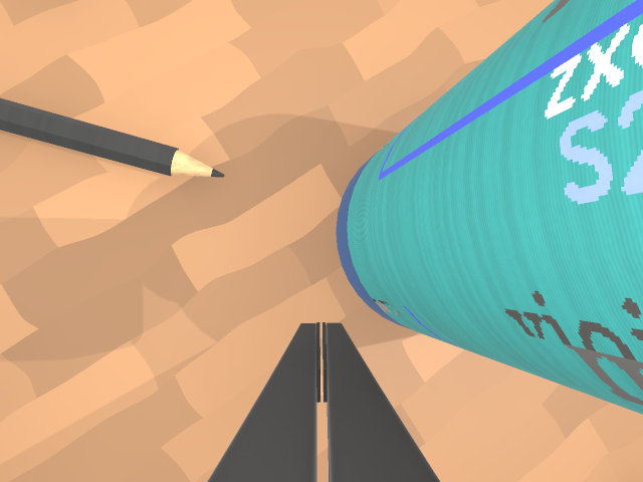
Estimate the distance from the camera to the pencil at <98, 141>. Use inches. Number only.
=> 4.7
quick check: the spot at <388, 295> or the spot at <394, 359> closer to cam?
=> spot at <388, 295>
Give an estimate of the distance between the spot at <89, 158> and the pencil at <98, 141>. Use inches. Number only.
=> 0.4
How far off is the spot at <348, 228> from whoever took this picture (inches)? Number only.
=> 4.8
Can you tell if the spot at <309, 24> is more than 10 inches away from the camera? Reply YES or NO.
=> NO
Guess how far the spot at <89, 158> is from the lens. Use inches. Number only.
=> 5.0
